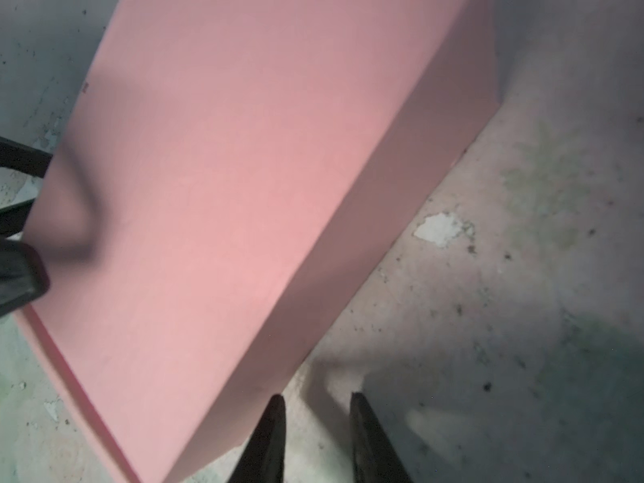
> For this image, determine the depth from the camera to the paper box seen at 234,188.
~71 millimetres
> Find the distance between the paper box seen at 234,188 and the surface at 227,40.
~38 millimetres
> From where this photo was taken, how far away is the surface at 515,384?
~83 millimetres
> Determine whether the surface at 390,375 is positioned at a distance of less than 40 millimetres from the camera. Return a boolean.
false
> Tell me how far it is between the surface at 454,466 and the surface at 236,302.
~85 millimetres
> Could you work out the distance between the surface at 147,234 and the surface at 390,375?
~90 millimetres
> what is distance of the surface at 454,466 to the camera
~86 millimetres
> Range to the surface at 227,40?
~75 millimetres
